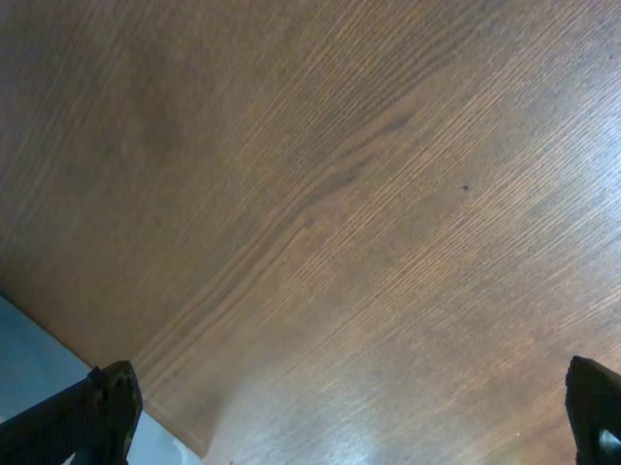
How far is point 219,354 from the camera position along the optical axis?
1.200 ft

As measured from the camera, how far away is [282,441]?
0.386 meters

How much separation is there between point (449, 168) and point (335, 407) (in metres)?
0.223

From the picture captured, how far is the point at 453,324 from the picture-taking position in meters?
0.303

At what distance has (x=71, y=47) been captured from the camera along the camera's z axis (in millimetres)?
297

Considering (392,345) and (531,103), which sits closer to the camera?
(531,103)

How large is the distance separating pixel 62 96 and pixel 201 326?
0.202 metres

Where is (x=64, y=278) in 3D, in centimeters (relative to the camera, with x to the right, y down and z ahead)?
(-21.1, 3.9, 37.5)

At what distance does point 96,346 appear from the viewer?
0.397 m

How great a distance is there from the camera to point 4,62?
31.4 centimetres

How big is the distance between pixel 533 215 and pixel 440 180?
0.212 feet

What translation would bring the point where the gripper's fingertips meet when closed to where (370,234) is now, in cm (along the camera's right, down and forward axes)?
(3.6, -3.3, 19.9)

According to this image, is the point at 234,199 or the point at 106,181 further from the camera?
the point at 106,181

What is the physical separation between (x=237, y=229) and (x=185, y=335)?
115mm

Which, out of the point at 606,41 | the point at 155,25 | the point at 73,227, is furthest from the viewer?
the point at 73,227

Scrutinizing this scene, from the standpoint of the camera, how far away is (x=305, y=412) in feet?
1.205

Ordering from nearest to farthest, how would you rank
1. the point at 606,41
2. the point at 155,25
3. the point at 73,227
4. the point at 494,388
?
1. the point at 606,41
2. the point at 155,25
3. the point at 494,388
4. the point at 73,227

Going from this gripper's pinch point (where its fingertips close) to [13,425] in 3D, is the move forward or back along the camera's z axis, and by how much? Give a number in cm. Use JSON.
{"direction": "back", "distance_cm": 2.3}

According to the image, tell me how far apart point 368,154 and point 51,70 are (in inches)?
9.11

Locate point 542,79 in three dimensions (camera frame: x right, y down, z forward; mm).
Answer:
(136, -89, 234)

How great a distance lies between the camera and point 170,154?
30.8 cm

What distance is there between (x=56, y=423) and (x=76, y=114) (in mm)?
295

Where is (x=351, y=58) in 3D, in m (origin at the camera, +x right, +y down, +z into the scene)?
(0.025, -0.107, 0.255)

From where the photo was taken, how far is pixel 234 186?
0.305 metres

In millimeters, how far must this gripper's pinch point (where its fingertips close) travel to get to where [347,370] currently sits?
259

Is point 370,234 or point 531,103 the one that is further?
point 370,234

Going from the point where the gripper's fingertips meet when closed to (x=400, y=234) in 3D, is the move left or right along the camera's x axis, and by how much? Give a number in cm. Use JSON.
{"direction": "right", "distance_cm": 5.6}
